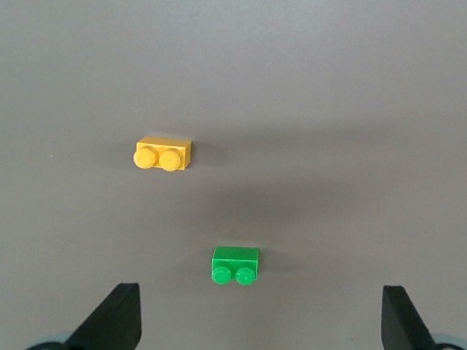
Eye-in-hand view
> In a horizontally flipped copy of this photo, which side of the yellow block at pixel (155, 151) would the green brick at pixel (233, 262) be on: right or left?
left
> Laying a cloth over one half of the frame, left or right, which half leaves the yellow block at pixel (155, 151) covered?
left
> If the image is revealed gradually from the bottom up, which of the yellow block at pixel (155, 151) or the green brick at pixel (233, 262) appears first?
the green brick
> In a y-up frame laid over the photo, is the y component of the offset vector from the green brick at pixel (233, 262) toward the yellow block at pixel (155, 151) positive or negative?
positive
